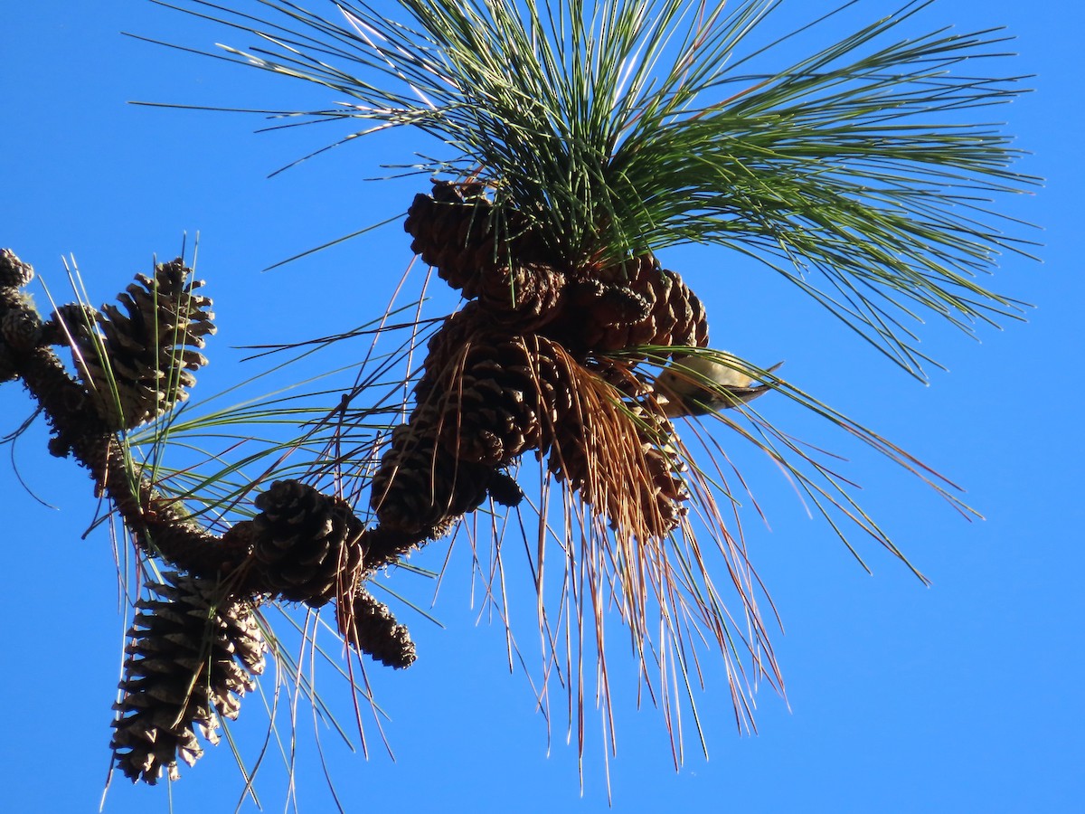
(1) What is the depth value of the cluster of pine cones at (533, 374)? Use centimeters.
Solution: 94.7 centimetres
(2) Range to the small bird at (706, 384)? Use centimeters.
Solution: 100.6 centimetres
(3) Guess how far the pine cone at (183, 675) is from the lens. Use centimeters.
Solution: 90.9 centimetres
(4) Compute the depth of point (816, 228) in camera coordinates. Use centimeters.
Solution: 99.7 centimetres
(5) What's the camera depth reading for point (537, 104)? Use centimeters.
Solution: 98.0 centimetres
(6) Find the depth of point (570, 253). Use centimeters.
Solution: 100.1 centimetres
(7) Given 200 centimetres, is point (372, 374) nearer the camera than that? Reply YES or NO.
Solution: YES
